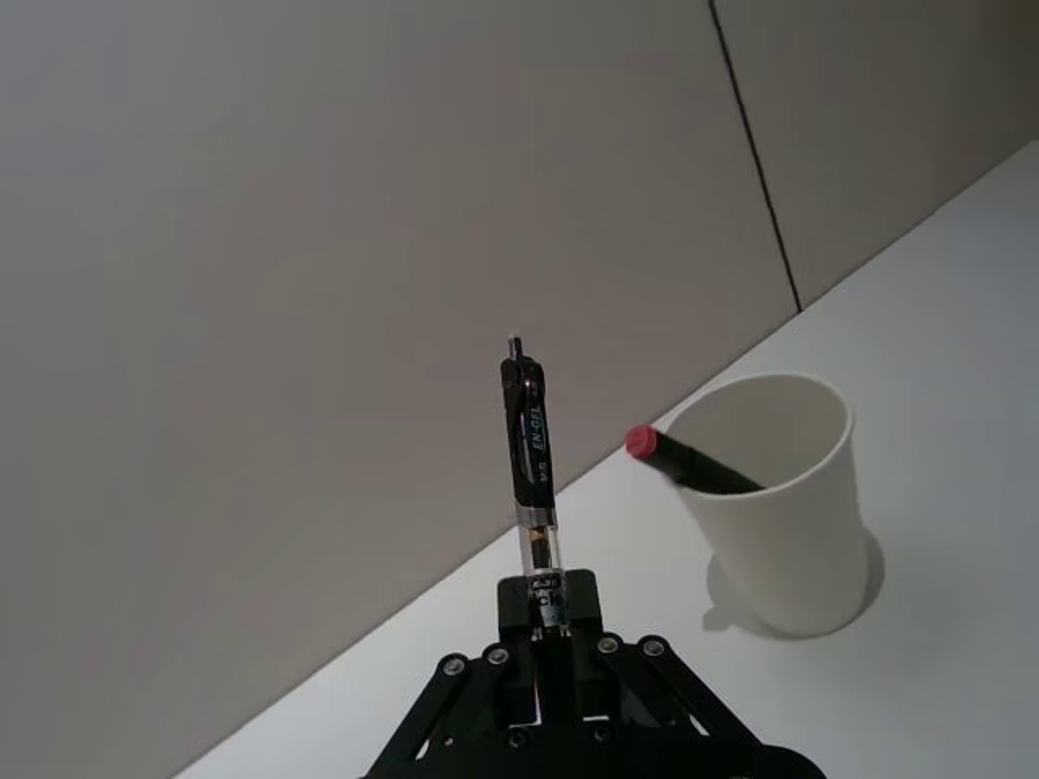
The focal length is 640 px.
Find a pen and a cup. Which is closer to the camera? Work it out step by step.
Pen: at (539, 588), depth ≈ 16.8 cm
Cup: at (788, 542), depth ≈ 27.0 cm
Compare the depths: 16.8 < 27.0
Closer: pen
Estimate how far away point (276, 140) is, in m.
0.359
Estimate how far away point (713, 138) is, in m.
0.486
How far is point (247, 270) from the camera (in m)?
0.369
